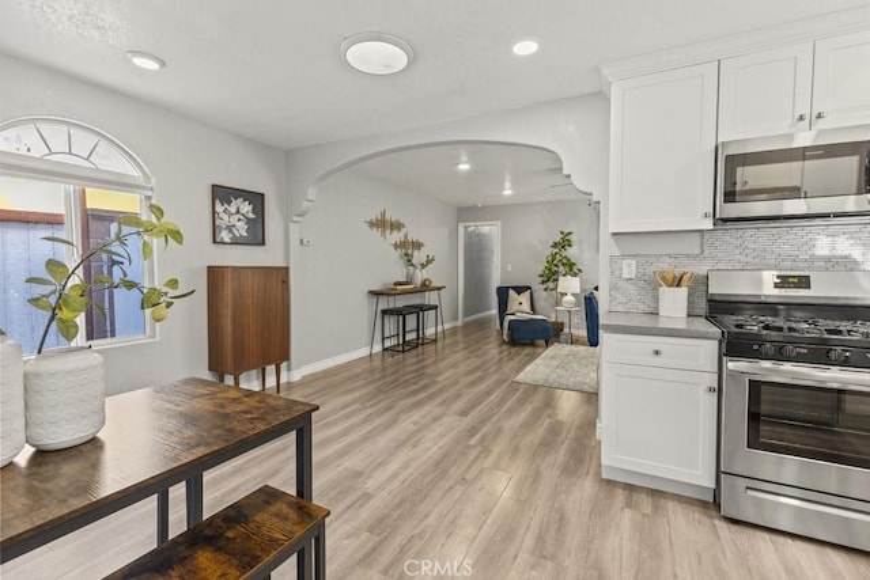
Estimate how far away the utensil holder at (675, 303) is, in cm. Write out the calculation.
Edges: (673, 287), (673, 317)
Physical size ≈ 18.6 cm
Size in pixels = 317 - 287 = 30 px
Focal length ≈ 400 px
Distance from the camera = focal length × physical size / size in pixels = 400 × 18.6 / 30 = 248.0 cm
